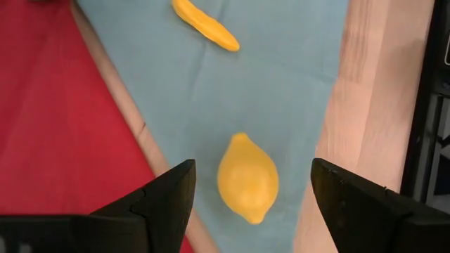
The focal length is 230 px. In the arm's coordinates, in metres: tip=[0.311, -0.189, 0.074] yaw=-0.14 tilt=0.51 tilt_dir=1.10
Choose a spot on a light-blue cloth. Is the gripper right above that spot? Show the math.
Light-blue cloth: pixel (209, 92)
Going straight down, the gripper lands at: (230, 166)
Gap right in the picture ≈ -0.011 m
Gap up in the picture ≈ 0.059 m
Picture right, in the arm's axes = (cos(yaw), sin(yaw)) = (cos(-0.14), sin(-0.14)) = (0.990, -0.140)
Picture up, in the arm's axes = (-sin(yaw), cos(yaw)) = (0.140, 0.990)
Move = gap right * picture right + gap up * picture up = -0.011 * (0.990, -0.140) + 0.059 * (0.140, 0.990) = (-0.003, 0.060) m
New position = tip + move = (0.311, -0.189) + (-0.003, 0.060) = (0.308, -0.129) m
Distance to move = sqrt((-0.003)^2 + 0.060^2) = 0.060 m
Lined up (within 0.02 m)? 0.060 >= 0.02, so no
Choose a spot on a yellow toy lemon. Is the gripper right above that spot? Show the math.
Yellow toy lemon: pixel (247, 176)
Going straight down, the gripper lands at: (230, 166)
Gap right in the picture ≈ 0.011 m
Gap up in the picture ≈ -0.006 m
Picture right, in the arm's axes = (cos(yaw), sin(yaw)) = (cos(-0.14), sin(-0.14)) = (0.990, -0.140)
Picture up, in the arm's axes = (-sin(yaw), cos(yaw)) = (0.140, 0.990)
Move = gap right * picture right + gap up * picture up = 0.011 * (0.990, -0.140) + (-0.006) * (0.140, 0.990) = (0.010, -0.007) m
New position = tip + move = (0.311, -0.189) + (0.010, -0.007) = (0.321, -0.196) m
Distance to move = sqrt(0.010^2 + (-0.007)^2) = 0.012 m
Lined up (within 0.02 m)? 0.012 < 0.02, so yes
